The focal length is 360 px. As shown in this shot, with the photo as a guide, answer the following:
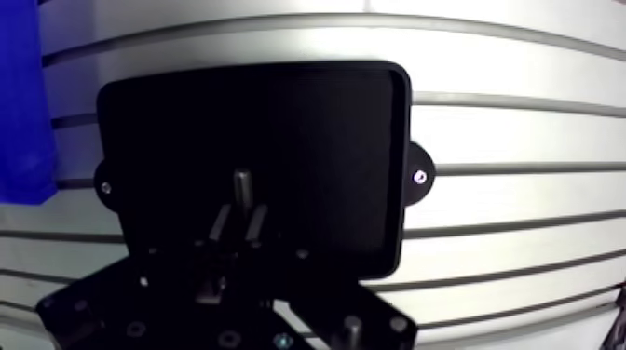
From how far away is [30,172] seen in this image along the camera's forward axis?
19.6 cm

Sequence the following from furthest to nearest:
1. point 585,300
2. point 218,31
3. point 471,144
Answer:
point 585,300
point 471,144
point 218,31

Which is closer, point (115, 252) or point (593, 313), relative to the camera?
point (115, 252)

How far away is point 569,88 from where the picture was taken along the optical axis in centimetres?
21.1

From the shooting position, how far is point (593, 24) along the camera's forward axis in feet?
0.628

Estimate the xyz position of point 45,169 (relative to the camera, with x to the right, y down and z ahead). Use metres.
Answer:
(-0.199, -0.011, 0.215)

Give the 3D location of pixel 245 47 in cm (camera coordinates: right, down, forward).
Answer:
(-3.9, -8.4, 20.7)

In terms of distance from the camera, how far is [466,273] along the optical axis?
0.272m

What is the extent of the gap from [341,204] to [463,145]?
0.095m

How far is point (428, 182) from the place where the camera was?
23.1cm

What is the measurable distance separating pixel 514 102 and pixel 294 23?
0.164m

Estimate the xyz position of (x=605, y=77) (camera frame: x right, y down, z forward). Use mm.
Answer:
(240, -87, 206)

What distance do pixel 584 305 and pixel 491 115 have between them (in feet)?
0.899

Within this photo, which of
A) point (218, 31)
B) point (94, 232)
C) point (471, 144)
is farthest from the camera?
point (94, 232)

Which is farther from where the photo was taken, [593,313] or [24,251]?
[593,313]

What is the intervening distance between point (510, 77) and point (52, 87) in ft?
1.093

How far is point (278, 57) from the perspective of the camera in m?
0.209

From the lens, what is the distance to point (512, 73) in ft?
0.688

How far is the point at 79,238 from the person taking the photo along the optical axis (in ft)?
0.861

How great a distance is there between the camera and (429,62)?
209mm

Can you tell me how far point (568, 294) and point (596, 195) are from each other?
0.115 meters

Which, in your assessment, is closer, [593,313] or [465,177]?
[465,177]

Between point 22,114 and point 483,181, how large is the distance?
33.7cm
